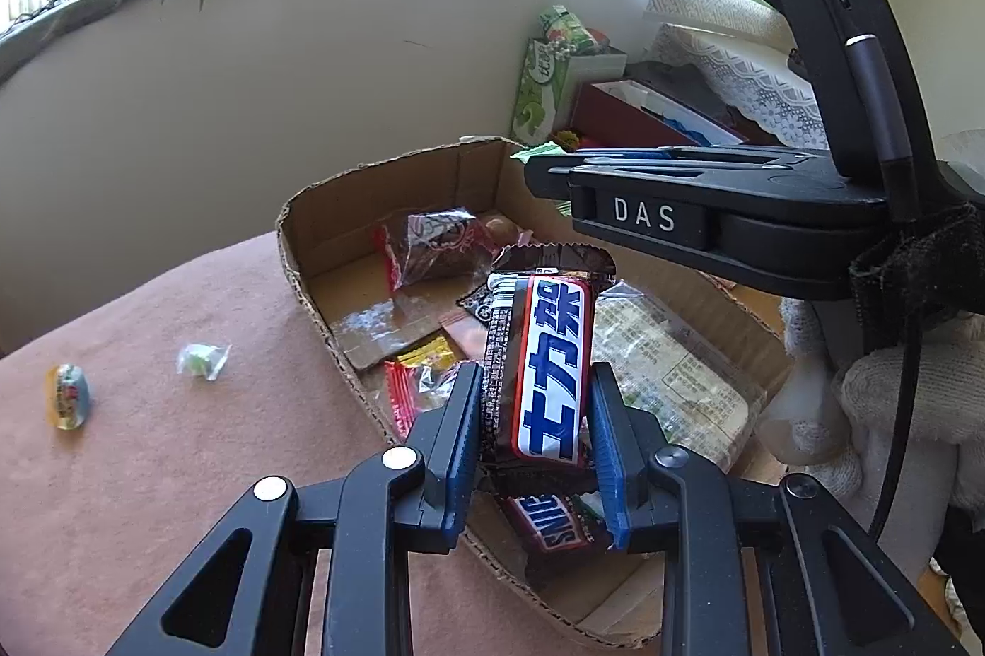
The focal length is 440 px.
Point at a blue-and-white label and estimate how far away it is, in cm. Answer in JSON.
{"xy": [557, 328], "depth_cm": 11.7}
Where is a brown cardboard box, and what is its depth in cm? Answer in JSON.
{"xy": [612, 602], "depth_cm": 14.2}
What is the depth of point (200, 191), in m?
0.526
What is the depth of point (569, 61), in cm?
75.6
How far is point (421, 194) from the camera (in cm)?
28.0
